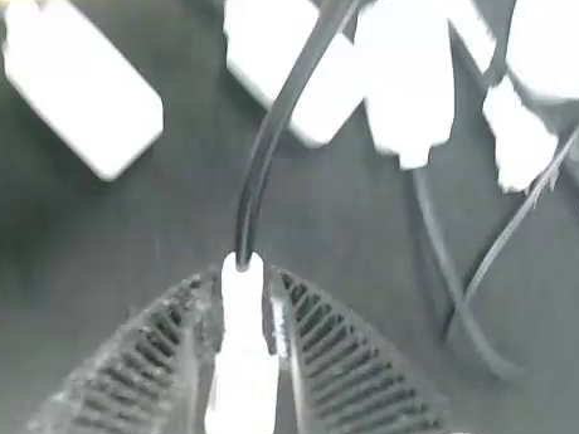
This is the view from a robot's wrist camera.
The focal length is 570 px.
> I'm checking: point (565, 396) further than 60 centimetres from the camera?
No.
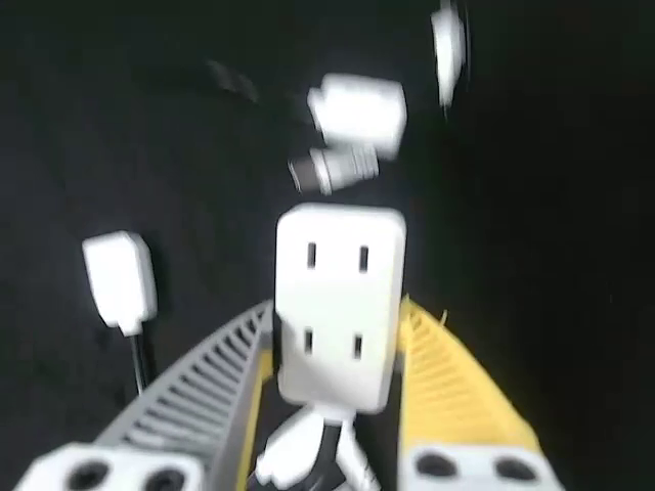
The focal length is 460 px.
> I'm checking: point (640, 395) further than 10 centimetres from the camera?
Yes.
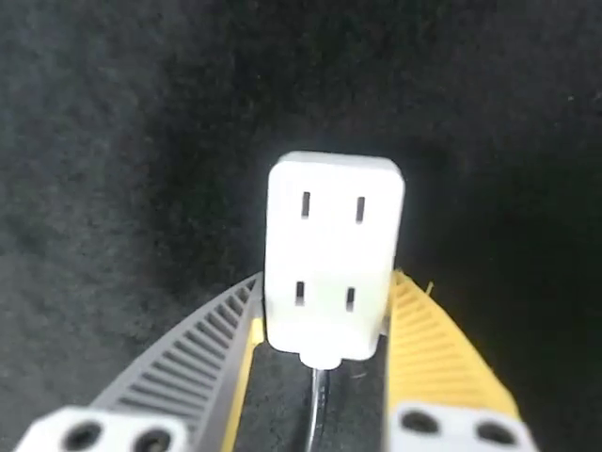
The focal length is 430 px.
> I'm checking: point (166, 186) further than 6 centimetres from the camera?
Yes.
